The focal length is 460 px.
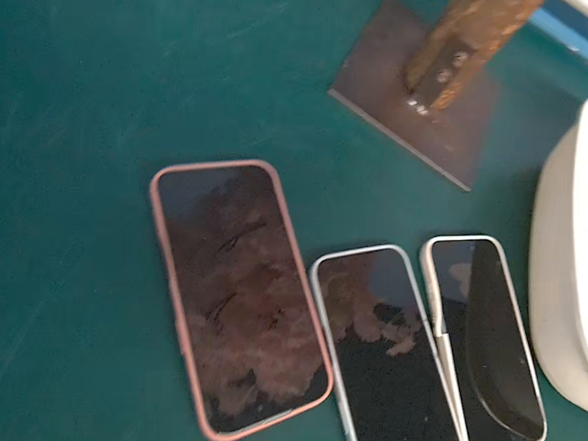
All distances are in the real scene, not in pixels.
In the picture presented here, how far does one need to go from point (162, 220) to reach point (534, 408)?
0.273 metres

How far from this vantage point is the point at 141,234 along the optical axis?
0.288 m

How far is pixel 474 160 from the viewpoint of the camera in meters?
0.376

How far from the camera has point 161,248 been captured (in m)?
0.288

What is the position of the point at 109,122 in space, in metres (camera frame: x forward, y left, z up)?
(0.305, 0.101, 0.054)

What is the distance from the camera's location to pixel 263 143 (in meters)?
0.328

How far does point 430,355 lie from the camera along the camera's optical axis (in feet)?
0.985

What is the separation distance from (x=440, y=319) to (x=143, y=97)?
233 millimetres

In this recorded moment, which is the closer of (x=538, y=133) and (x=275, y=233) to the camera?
(x=275, y=233)

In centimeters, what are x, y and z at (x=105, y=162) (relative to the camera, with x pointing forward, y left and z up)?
(29.6, 9.9, 3.1)

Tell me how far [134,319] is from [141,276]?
21 millimetres

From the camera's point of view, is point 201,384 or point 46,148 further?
point 46,148

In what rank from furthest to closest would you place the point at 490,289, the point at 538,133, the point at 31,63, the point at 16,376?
the point at 538,133, the point at 490,289, the point at 31,63, the point at 16,376

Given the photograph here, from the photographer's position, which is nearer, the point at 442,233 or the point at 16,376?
the point at 16,376

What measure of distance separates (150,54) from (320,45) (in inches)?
4.76

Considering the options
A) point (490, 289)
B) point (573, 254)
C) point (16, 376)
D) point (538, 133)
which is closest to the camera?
point (16, 376)

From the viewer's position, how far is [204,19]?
1.141ft

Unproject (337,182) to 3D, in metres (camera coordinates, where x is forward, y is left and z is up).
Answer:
(0.333, -0.033, 0.025)

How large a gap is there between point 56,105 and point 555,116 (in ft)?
1.384

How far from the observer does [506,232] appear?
362 millimetres

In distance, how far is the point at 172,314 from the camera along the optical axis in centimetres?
27.8

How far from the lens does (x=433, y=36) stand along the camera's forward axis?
344 millimetres

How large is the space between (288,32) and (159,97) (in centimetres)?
11.0
